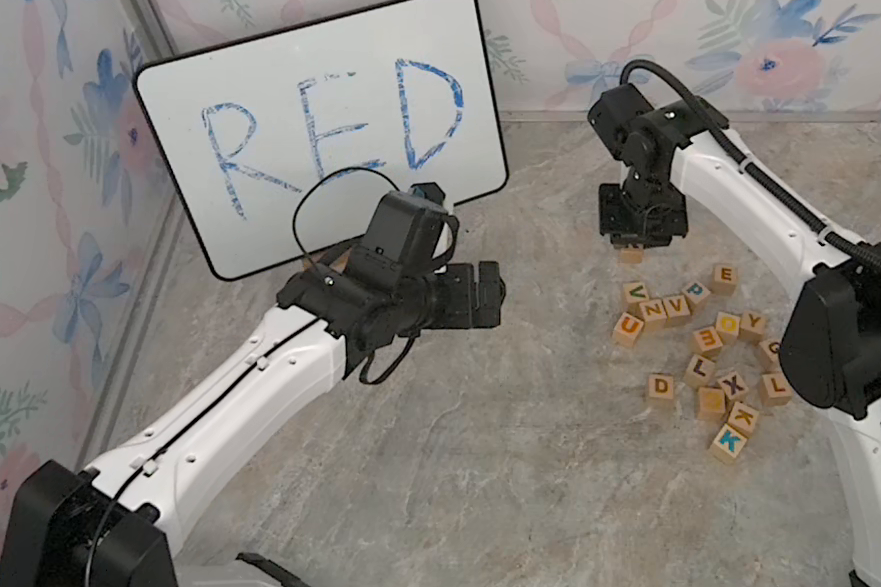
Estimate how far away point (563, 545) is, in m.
0.825
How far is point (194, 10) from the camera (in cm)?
111.3
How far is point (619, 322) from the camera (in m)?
0.967
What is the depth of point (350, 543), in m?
0.826
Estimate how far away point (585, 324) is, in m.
0.999
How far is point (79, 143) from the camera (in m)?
0.960
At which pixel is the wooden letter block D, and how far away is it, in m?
(660, 384), 0.915 m
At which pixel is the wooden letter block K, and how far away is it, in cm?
(729, 442), 87.2 cm
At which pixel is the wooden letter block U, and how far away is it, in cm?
(627, 330), 96.1 cm
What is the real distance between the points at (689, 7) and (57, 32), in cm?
84.9
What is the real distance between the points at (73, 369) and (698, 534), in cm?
78.3
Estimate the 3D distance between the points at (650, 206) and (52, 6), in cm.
74.8
